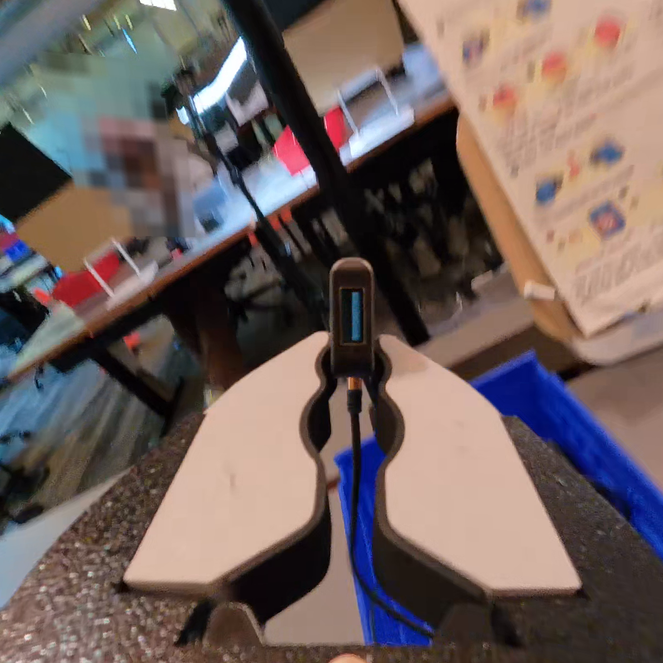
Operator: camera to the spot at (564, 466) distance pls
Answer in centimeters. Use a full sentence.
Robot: From the lens, the spot at (564, 466) is about 7.8 centimeters away.
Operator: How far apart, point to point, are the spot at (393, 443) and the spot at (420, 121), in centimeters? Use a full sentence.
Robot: The direct distance between the spot at (393, 443) and the spot at (420, 121) works out to 154.5 centimeters.
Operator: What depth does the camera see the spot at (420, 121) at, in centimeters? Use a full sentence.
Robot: The distance from the camera to the spot at (420, 121) is 146.0 centimeters.
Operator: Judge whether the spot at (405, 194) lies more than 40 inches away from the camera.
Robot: Yes
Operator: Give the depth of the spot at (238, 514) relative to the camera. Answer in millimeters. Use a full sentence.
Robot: In camera coordinates, the spot at (238, 514) has a depth of 71 millimeters.
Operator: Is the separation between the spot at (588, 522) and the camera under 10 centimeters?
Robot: Yes
